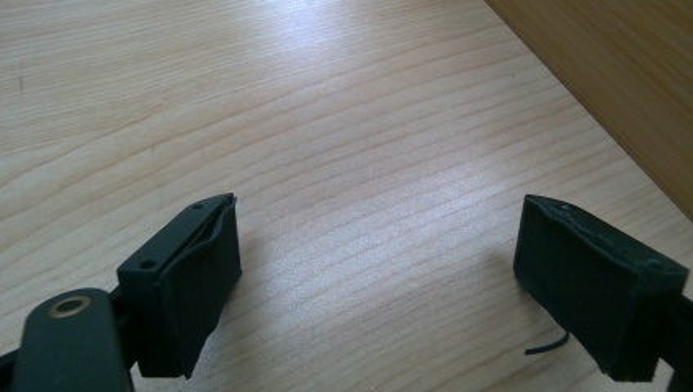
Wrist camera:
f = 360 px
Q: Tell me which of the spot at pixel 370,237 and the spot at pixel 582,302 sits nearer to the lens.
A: Looks like the spot at pixel 582,302.
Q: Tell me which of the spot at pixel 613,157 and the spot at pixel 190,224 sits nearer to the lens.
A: Looks like the spot at pixel 190,224.
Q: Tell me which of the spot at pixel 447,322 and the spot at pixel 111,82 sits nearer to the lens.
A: Looks like the spot at pixel 447,322.
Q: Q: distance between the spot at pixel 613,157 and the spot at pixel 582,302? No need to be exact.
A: 7 centimetres or so.
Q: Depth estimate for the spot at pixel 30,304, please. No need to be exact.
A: Somewhere near 10 centimetres.
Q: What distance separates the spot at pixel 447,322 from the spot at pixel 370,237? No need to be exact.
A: Just about 3 centimetres.
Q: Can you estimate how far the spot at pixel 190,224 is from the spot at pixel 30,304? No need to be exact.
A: That's roughly 7 centimetres.
